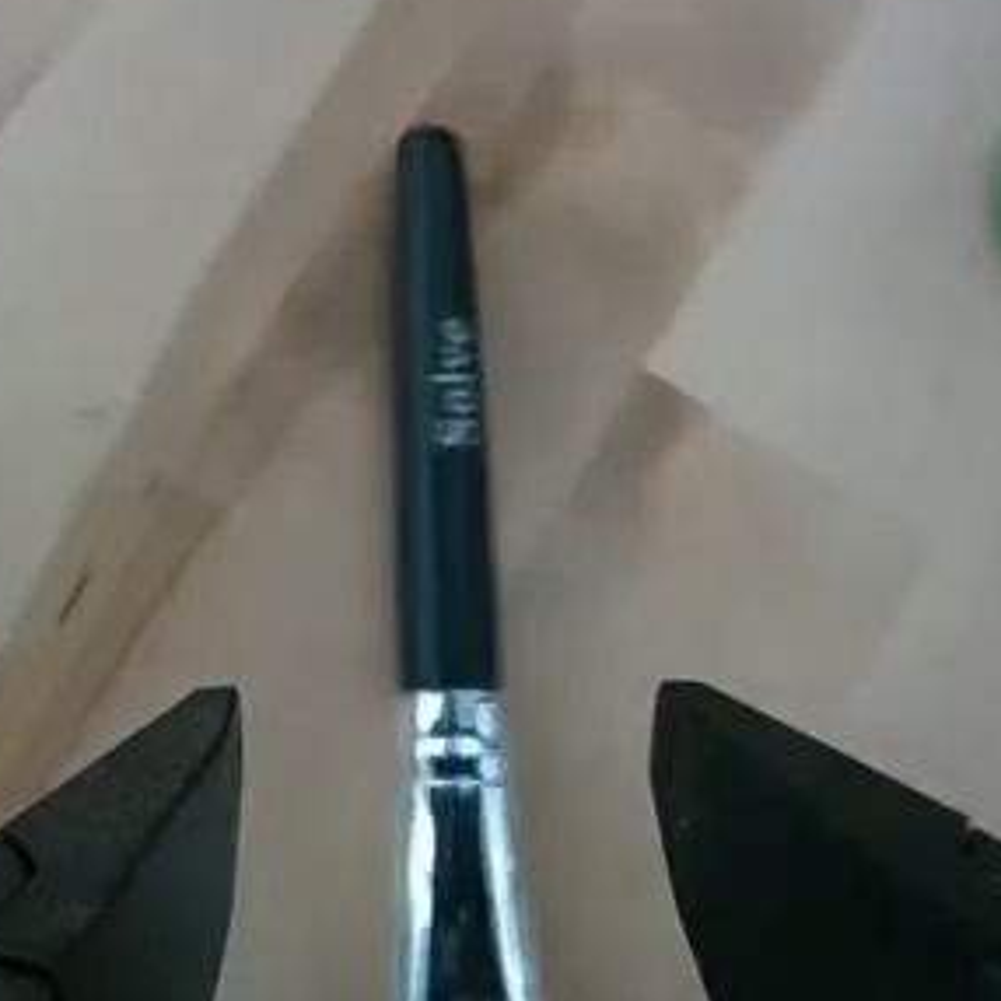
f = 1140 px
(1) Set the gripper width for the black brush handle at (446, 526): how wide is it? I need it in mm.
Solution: Something like 11 mm.
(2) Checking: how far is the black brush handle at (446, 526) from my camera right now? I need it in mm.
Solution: Depth: 135 mm.
